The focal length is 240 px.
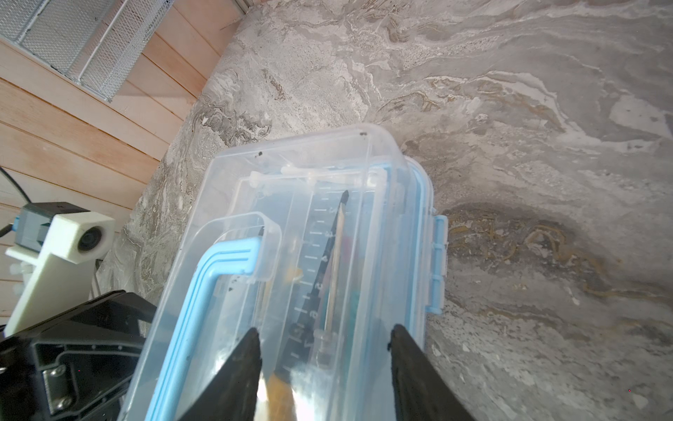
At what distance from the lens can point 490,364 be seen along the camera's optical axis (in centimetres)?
15.2

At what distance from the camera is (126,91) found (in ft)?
1.77

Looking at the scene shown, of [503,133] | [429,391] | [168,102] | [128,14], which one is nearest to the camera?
[429,391]

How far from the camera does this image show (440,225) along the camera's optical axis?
5.31 inches

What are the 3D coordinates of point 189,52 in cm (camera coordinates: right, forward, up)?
(-33.3, 60.1, 36.8)

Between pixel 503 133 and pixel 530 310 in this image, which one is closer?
pixel 530 310

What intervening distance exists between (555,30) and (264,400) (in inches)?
13.68

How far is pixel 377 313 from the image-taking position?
104mm

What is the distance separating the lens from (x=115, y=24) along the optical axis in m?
0.41

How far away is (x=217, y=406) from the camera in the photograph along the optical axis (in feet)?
0.20

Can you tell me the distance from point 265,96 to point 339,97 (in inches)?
6.40

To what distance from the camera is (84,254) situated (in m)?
0.18

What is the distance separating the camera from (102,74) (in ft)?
1.35

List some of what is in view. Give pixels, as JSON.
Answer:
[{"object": "ruler scale", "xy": [320, 262]}, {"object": "lid", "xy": [291, 164]}]

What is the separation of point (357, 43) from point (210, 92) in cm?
37.2

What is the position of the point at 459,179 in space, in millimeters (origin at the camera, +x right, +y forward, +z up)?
(120, 201, 21)

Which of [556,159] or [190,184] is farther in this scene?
[190,184]

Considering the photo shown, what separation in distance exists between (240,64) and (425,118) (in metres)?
0.44
